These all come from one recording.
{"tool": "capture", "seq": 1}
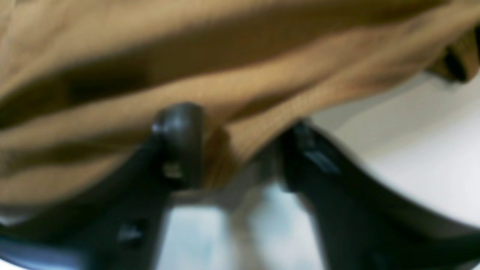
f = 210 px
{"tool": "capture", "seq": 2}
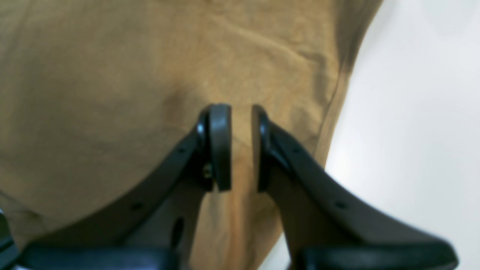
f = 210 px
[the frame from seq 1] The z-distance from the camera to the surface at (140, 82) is 117 mm.
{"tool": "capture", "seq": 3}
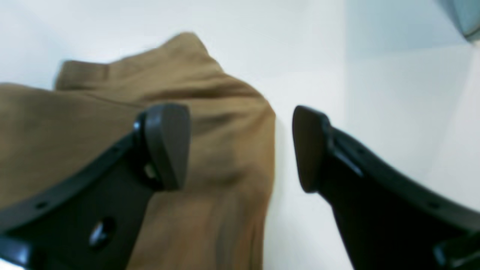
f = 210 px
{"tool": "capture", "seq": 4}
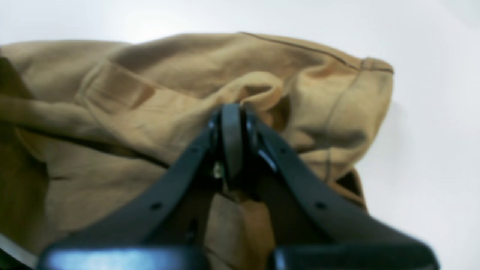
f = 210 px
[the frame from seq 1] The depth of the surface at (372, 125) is 100 mm.
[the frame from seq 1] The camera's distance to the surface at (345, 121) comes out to 98 mm.
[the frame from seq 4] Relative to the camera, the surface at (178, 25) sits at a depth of 172 mm.
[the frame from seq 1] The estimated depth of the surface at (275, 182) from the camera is 113 mm.
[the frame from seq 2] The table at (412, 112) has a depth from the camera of 181 mm.
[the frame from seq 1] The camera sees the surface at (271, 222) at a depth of 114 mm.
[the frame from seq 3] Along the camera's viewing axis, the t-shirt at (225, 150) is 197 mm out.
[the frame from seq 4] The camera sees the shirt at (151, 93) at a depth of 141 mm.
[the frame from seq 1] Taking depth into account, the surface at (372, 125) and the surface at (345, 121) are 14 mm apart.
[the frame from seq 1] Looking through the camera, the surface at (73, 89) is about 123 mm away.
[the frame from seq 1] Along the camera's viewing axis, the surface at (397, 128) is 98 mm out.
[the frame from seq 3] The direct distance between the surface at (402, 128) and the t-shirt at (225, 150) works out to 182 mm.
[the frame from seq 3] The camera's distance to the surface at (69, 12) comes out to 222 mm.
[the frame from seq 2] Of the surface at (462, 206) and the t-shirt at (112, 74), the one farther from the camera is the surface at (462, 206).
